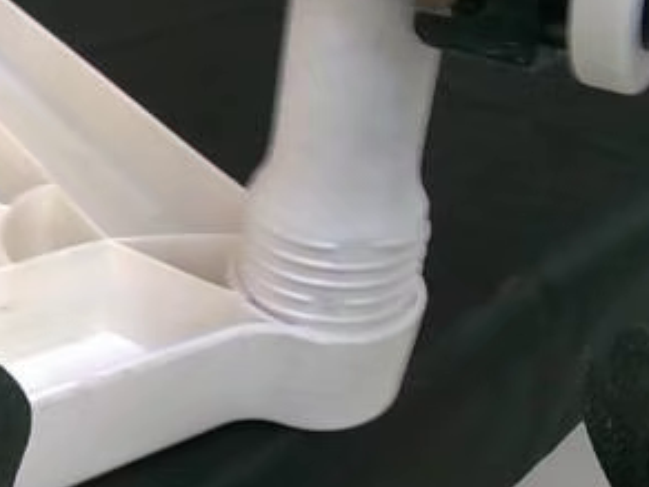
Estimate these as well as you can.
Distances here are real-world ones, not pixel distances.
Tell me how far it is between pixel <238, 474> and pixel <605, 7>.
146 millimeters
What is the distance between the camera and pixel <294, 212>?
222 millimeters
Work out how far pixel <294, 212> is from pixel <403, 399>.
87 millimeters
